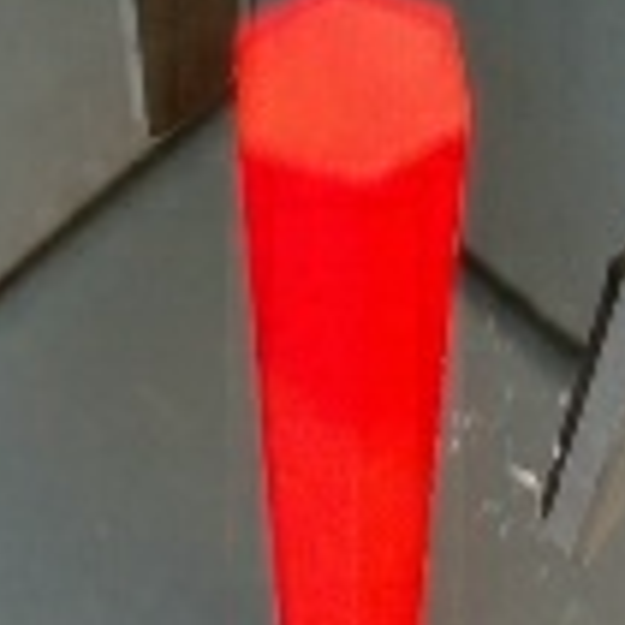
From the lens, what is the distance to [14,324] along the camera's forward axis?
0.333m

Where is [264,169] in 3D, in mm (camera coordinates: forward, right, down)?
(146, -7, -16)

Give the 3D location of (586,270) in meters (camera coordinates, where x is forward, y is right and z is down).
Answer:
(0.312, 0.091, -0.010)

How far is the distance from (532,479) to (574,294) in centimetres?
5.2

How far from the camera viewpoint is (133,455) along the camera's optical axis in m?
0.301

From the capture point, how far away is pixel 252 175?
0.483ft

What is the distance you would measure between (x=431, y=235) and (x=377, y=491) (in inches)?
1.86

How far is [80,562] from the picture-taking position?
0.919 ft

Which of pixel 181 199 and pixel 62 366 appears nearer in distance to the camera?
pixel 62 366

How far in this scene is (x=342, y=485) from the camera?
17.9cm

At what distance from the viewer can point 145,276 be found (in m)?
0.344

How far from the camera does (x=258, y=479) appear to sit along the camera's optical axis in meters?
0.295

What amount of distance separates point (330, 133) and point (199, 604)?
15.7 cm

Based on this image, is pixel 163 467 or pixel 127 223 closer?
pixel 163 467

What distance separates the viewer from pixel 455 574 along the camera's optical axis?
275 mm

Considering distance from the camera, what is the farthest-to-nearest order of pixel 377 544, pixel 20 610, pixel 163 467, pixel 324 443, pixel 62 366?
pixel 62 366
pixel 163 467
pixel 20 610
pixel 377 544
pixel 324 443

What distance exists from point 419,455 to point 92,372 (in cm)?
16.4

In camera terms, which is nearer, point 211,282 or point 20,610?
point 20,610

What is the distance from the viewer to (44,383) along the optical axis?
1.042 ft

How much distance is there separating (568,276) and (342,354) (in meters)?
0.178

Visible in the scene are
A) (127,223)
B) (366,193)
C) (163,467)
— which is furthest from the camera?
(127,223)

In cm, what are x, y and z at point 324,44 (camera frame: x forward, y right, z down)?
(15.8, 0.2, -3.3)

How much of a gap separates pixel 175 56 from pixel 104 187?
0.231m
